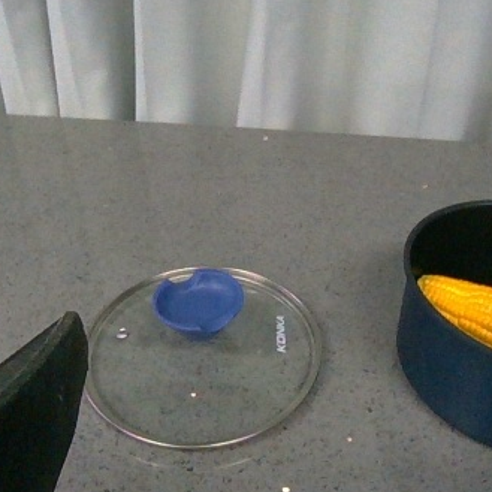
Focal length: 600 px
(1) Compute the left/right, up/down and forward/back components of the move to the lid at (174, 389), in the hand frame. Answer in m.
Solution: left by 0.068; down by 0.227; forward by 0.203
